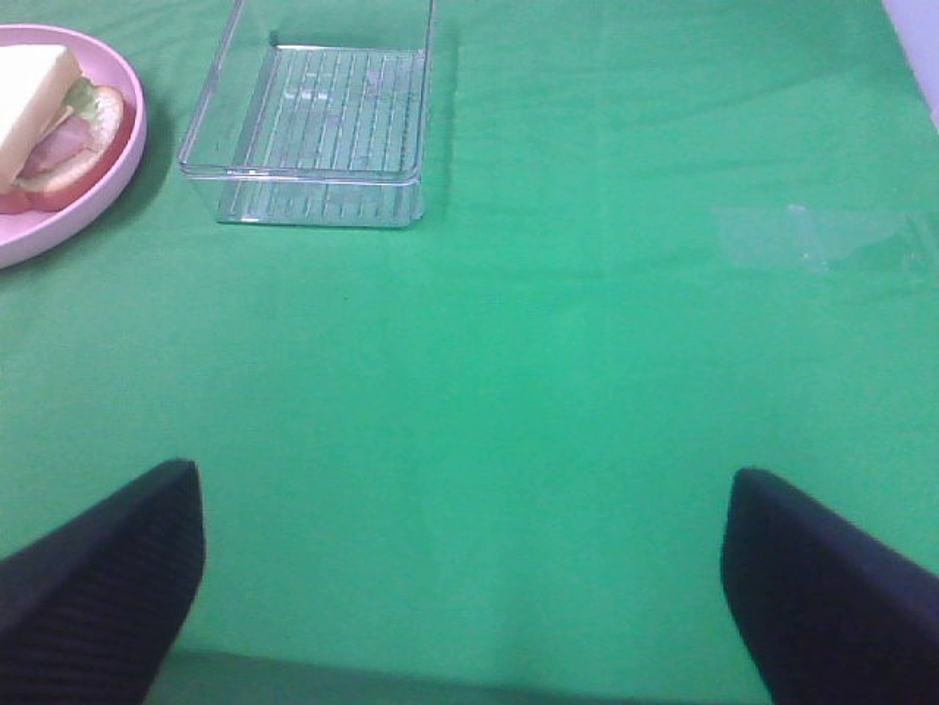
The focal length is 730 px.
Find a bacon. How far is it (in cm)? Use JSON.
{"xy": [69, 138], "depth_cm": 43.4}
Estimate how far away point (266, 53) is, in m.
0.524
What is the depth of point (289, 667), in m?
0.298
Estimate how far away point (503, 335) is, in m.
0.387
